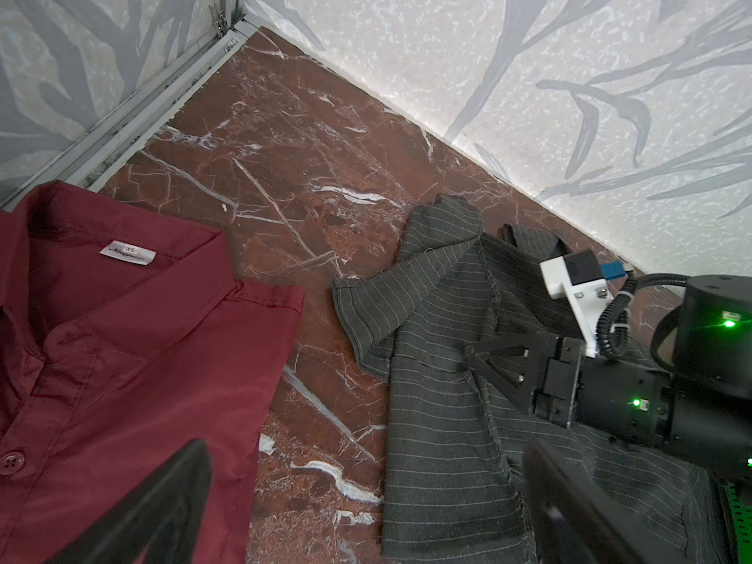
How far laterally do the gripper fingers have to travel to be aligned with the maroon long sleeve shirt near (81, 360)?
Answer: My estimate is 19.3 centimeters to the left.
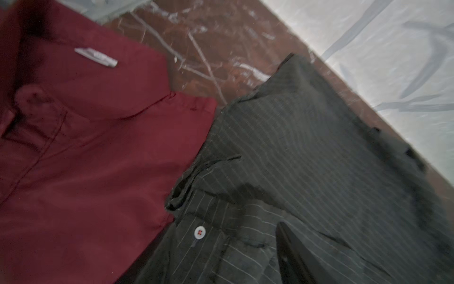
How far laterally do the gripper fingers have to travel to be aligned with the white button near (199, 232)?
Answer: My estimate is 2.7 centimeters to the left.
